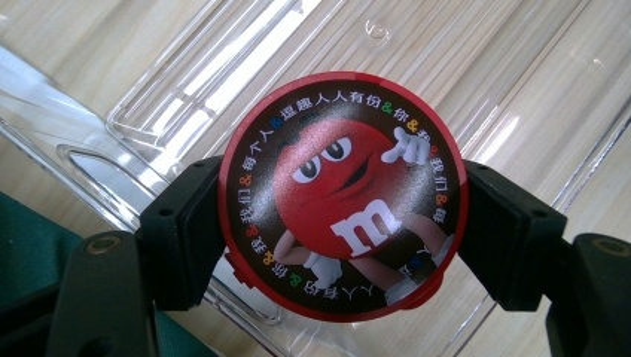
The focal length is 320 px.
Locate the round red candy tin with one point. Don't guess: give null if it isn't shown. Answer: (343, 195)
At what distance from the camera does the spot at pixel (468, 122) appear? Report lengths in inches. No need to be exact. Answer: I'd say 7 inches.
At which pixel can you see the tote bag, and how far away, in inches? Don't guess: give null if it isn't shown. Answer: null
